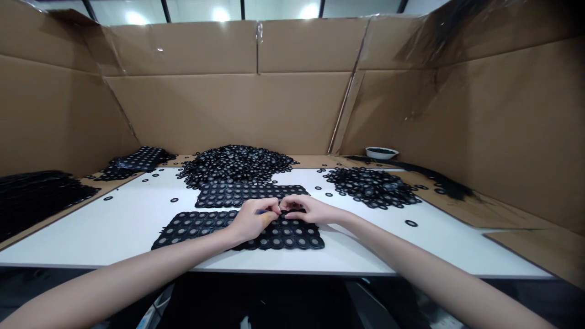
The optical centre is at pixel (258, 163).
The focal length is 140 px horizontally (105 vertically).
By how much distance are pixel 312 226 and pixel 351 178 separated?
0.258 metres

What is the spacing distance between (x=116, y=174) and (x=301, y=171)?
2.245 ft

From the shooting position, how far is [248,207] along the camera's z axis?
0.849ft

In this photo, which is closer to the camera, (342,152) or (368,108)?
(368,108)

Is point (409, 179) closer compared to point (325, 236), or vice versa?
point (325, 236)

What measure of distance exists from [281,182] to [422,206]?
1.152 feet

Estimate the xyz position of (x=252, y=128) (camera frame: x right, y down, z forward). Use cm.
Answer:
(-2.6, -21.0, 64.2)

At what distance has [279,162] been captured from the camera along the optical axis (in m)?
0.584

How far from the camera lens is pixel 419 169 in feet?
1.716

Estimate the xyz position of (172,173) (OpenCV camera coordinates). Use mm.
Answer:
(-325, 49, 543)

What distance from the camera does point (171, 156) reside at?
2.315 feet

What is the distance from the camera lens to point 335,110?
607mm

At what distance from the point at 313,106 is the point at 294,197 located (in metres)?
0.526

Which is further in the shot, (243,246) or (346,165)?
(346,165)

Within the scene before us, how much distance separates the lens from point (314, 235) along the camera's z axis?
266mm

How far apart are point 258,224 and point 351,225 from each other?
0.154 metres

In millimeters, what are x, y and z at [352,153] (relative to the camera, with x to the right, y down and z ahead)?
(464, -67, 698)

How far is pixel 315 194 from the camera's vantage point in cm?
40.5

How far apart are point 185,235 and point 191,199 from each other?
0.434ft

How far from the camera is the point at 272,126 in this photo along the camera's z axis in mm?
641

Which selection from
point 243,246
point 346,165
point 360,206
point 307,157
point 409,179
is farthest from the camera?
point 307,157

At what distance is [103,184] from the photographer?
460mm

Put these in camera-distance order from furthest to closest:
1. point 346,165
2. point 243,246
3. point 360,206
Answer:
point 346,165 → point 360,206 → point 243,246
